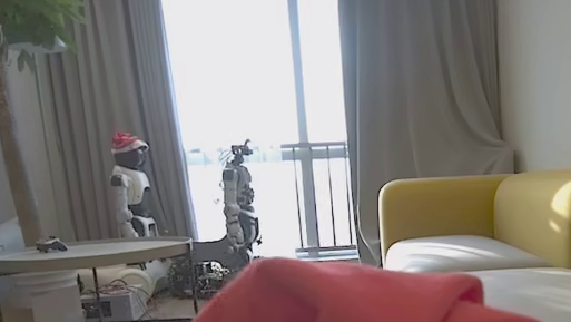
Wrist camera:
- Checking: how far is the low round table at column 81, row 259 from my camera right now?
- 2.30 m.
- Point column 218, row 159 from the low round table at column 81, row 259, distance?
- 1.80 m.
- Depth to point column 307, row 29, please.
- 4.15 m.
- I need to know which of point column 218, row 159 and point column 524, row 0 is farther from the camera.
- Point column 218, row 159.
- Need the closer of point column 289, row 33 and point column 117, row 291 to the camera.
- Point column 117, row 291.
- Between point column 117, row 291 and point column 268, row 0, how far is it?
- 2.28 m.
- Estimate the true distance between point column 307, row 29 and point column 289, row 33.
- 0.13 m.
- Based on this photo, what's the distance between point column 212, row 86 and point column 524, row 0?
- 2.12 m.
